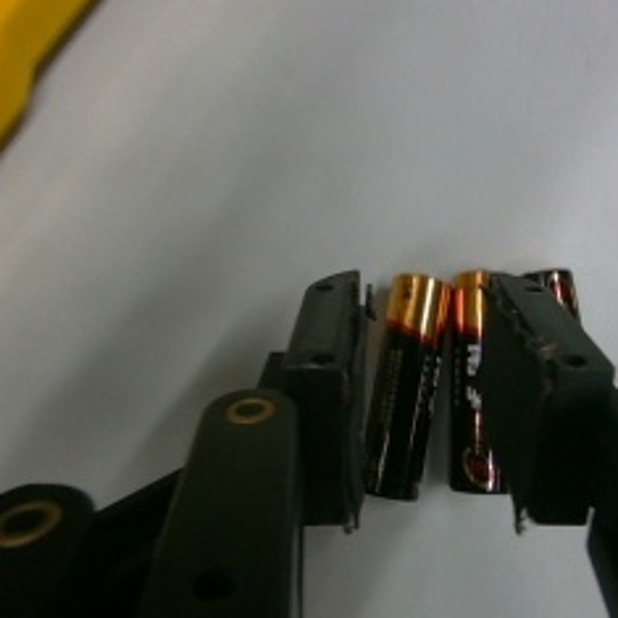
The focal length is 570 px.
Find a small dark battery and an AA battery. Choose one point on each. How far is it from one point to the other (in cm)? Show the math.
Small dark battery: at (401, 416), depth ≈ 12.4 cm
AA battery: at (474, 466), depth ≈ 12.6 cm
Gap across the image ≈ 2.0 cm
Depth gap = 12.6 - 12.4 = 0.2 cm
Straight-line distance = √(gap across the image² + depth gap²) = √(2.0² + 0.2²) = 2.0 cm
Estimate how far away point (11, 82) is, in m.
0.132
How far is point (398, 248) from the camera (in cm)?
14.3
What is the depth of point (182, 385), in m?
0.135
